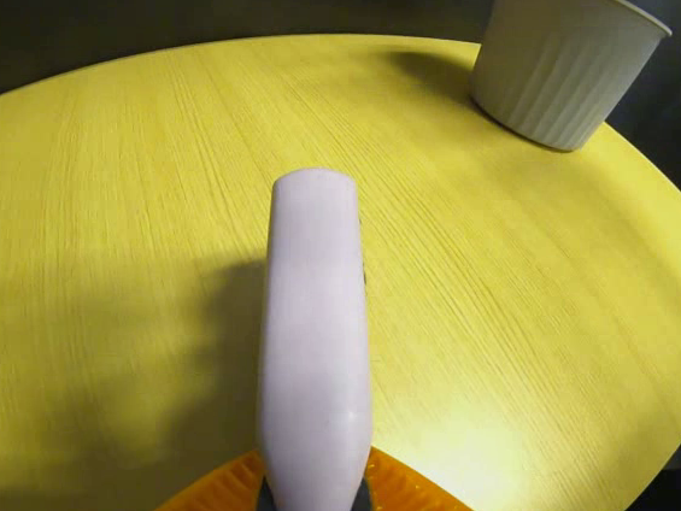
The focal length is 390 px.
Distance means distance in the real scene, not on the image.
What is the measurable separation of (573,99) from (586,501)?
40.8 centimetres

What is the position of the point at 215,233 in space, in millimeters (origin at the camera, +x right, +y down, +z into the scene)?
(-74, -16, 220)

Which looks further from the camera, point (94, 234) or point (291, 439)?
point (94, 234)

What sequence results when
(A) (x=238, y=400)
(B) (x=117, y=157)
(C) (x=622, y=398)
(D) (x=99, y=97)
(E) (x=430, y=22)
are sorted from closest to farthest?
1. (A) (x=238, y=400)
2. (C) (x=622, y=398)
3. (B) (x=117, y=157)
4. (D) (x=99, y=97)
5. (E) (x=430, y=22)

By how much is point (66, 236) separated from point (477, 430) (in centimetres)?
27.2

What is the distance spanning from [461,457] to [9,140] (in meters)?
0.443

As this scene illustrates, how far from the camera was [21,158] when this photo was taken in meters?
0.229

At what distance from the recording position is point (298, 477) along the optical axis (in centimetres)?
9.0

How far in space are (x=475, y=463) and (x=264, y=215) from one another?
0.669 ft

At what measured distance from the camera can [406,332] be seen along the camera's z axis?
8.02 inches

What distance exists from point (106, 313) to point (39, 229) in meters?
0.094

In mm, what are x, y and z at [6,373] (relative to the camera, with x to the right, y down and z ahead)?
(-175, 68, 137)

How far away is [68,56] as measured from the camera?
30.5cm

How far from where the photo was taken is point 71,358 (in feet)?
0.505

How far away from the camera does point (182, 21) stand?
1.141ft

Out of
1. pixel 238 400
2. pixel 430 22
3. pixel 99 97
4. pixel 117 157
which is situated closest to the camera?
pixel 238 400

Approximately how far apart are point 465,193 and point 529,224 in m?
0.060

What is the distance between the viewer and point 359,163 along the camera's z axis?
0.287 m

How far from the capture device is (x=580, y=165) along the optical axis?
376 mm

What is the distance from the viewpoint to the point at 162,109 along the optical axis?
29.2 cm

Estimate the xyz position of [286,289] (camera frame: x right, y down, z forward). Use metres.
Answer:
(-0.017, 0.012, 0.121)

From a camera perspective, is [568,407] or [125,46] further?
[125,46]

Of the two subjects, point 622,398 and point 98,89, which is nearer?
point 622,398
